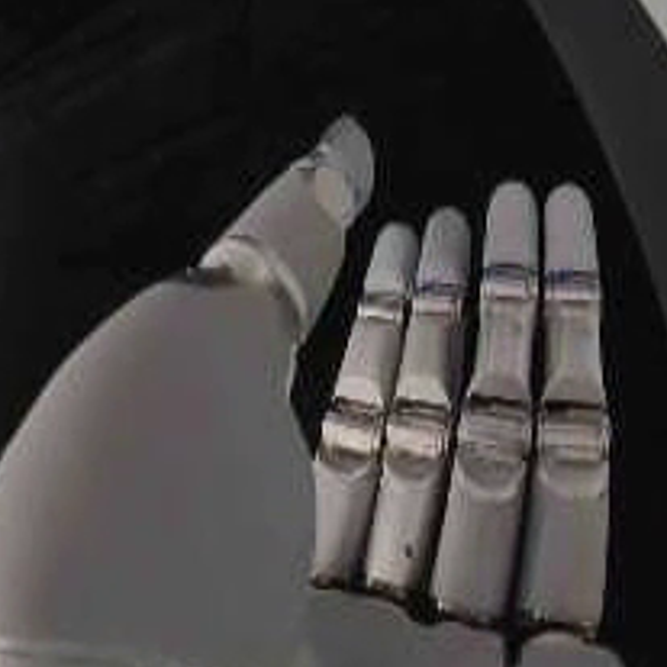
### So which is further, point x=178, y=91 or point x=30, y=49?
point x=30, y=49

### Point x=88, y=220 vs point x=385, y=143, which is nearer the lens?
point x=385, y=143

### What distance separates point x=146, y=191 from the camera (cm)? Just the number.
75.4

